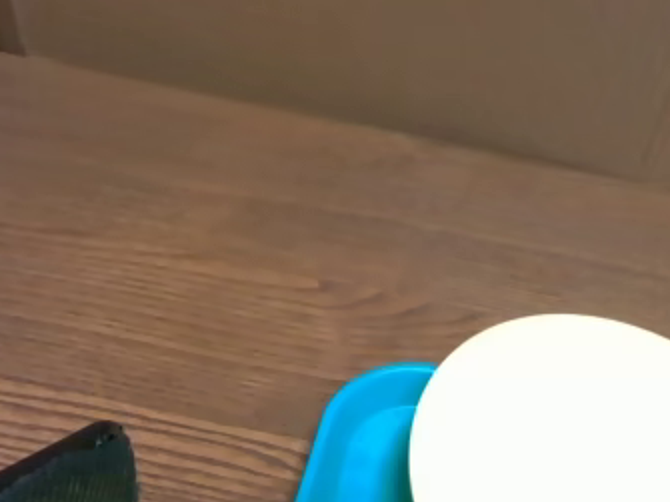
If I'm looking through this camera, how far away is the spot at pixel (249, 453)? 29.8 cm
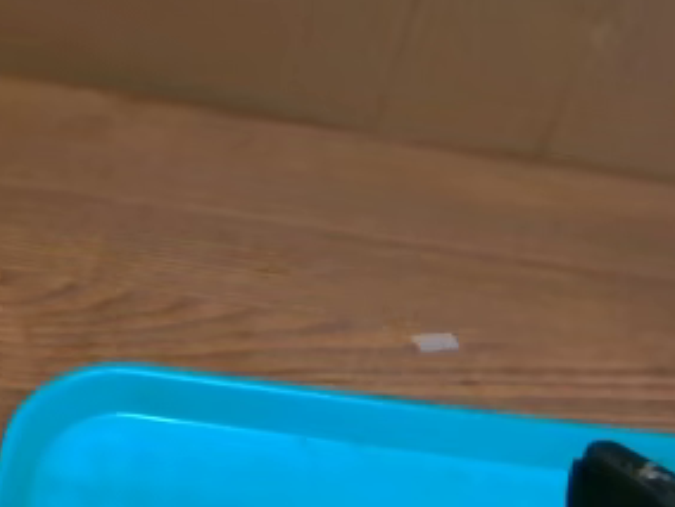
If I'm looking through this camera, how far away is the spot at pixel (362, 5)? 58.2 cm
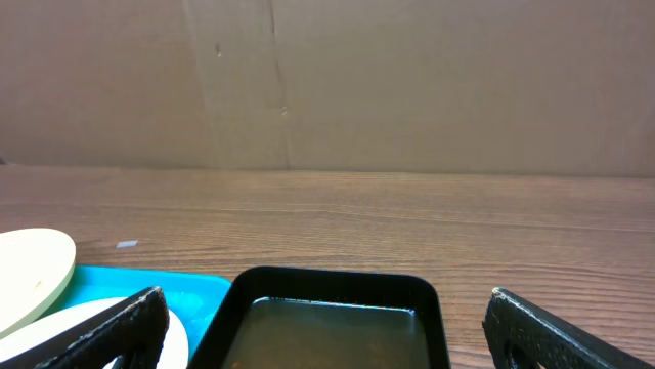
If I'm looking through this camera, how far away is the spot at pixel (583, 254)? 39.0 cm
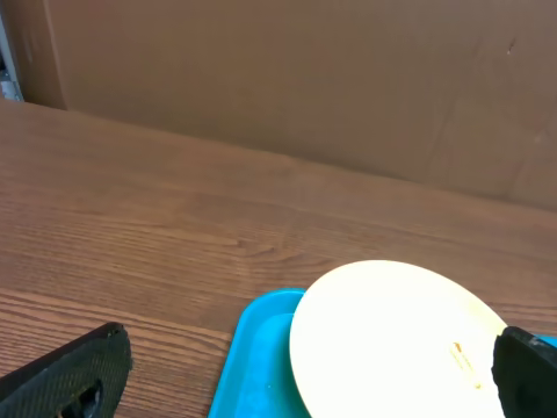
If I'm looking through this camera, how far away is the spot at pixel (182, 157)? 55.7 cm
